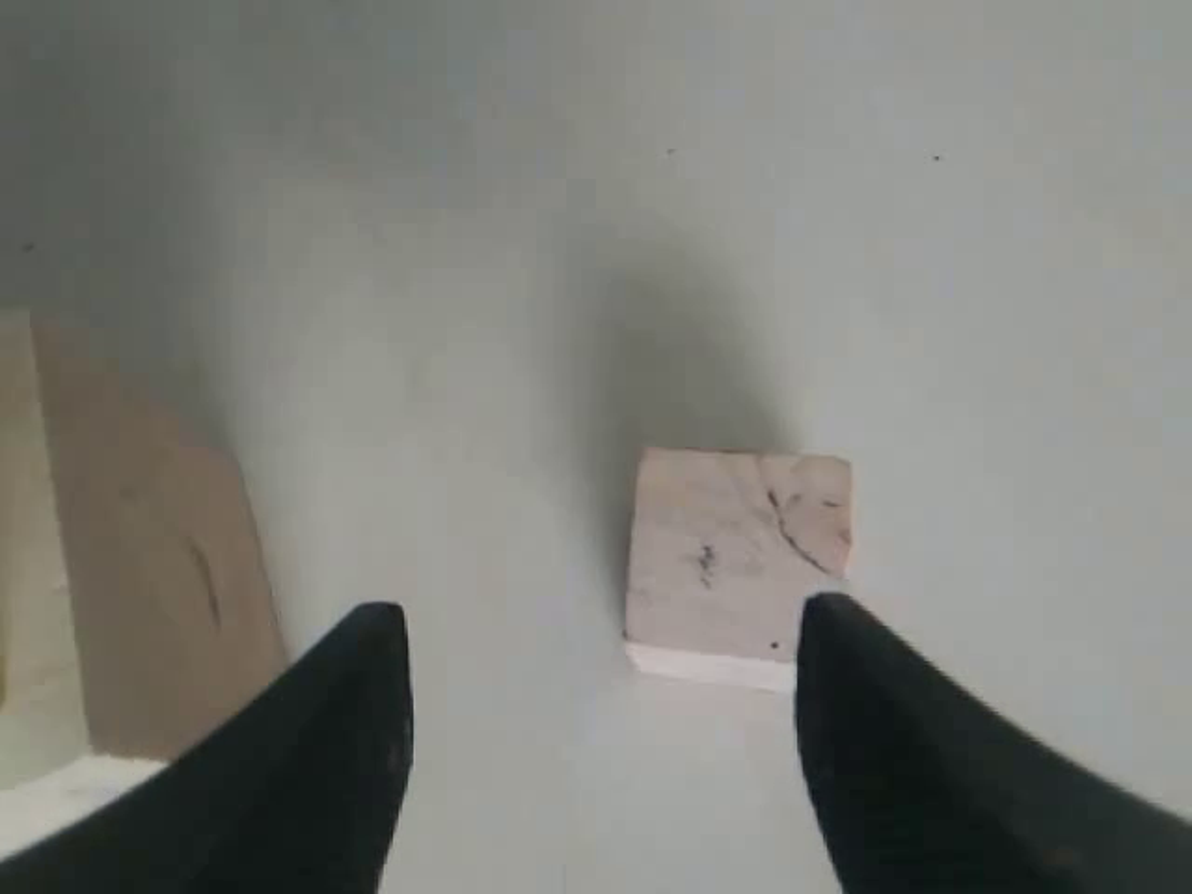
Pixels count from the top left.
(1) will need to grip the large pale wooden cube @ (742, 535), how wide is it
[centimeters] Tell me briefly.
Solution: Width-wise, the large pale wooden cube @ (742, 535) comes in at 3.9 centimeters.
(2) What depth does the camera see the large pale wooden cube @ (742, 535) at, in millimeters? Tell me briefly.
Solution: The z-distance from the camera to the large pale wooden cube @ (742, 535) is 174 millimeters.
